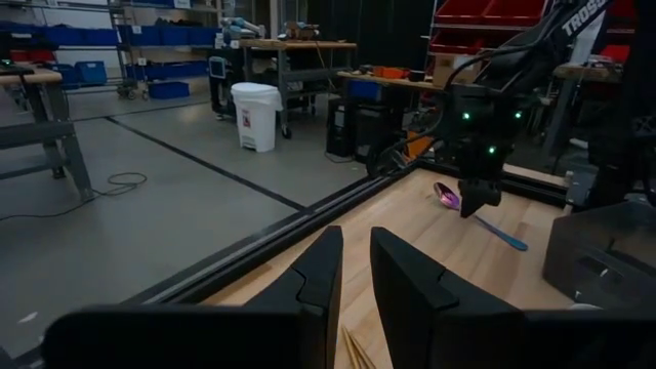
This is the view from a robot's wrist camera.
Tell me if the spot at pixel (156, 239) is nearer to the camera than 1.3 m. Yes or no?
No.
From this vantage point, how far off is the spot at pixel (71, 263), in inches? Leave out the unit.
68.8
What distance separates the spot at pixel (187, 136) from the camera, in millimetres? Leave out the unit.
3734
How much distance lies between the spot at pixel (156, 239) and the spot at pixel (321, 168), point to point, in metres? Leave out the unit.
1.508
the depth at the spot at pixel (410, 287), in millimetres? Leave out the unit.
70
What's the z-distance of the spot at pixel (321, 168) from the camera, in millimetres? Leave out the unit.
3033
